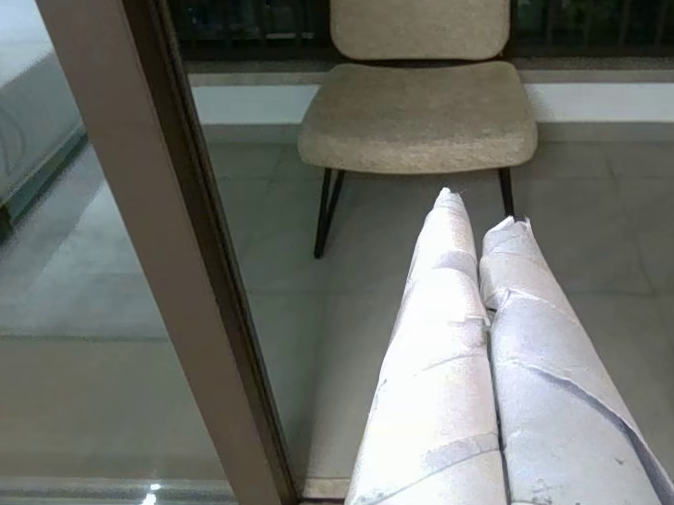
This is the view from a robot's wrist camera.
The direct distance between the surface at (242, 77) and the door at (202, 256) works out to 1.63 metres.
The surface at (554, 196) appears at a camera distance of 1.95 metres.
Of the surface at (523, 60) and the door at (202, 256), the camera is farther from the surface at (523, 60).
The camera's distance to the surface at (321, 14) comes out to 2.22 metres.
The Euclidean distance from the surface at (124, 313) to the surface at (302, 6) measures 1.64 metres.
